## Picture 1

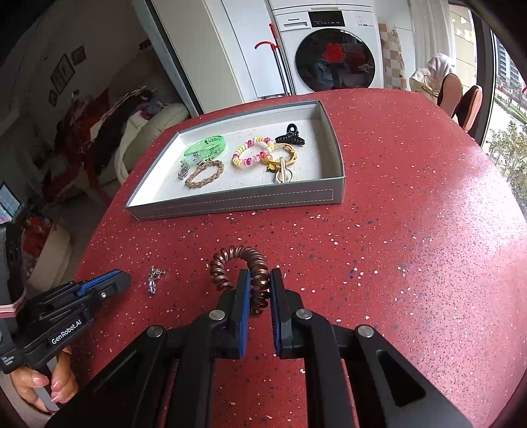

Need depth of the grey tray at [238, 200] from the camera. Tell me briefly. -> 21.2 cm from the camera.
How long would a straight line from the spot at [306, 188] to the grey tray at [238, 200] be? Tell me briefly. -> Roughly 7.2 cm in a straight line.
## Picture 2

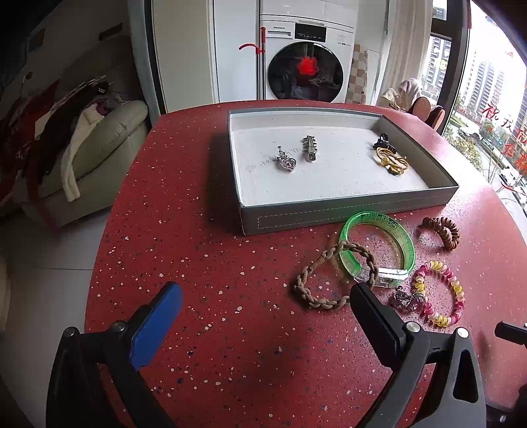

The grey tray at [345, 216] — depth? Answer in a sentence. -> It's roughly 17.4 cm from the lens.
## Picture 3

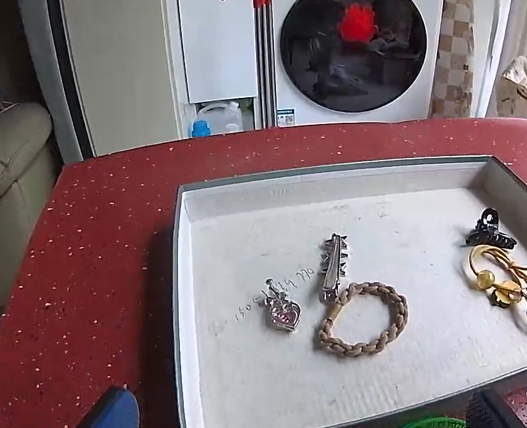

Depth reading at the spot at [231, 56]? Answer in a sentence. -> It's 123.7 cm away.
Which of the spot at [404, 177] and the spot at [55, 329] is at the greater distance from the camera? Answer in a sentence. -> The more distant is the spot at [404, 177].
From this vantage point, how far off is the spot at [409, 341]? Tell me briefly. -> Close to 21.3 cm.
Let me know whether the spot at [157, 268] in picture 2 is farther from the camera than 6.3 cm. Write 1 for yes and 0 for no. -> 1
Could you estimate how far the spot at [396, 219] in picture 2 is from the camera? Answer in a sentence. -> I'd say 18.7 cm.
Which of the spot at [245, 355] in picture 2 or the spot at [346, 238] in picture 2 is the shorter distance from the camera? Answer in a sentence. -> The spot at [245, 355] in picture 2 is closer.
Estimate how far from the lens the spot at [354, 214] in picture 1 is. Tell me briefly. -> Maybe 18.5 cm.
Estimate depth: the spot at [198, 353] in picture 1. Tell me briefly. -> Roughly 5.3 cm from the viewpoint.
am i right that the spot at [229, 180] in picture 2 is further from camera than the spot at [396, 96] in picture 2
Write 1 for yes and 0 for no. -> 0
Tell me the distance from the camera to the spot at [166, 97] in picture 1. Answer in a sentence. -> It's 107.6 cm away.
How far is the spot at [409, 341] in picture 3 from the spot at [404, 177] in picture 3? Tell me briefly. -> Approximately 16.6 cm.
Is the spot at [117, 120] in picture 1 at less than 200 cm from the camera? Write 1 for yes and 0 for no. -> 1
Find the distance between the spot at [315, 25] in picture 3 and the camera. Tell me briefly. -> 114.8 cm, roughly.
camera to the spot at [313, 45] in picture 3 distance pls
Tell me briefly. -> Looks like 118.8 cm.
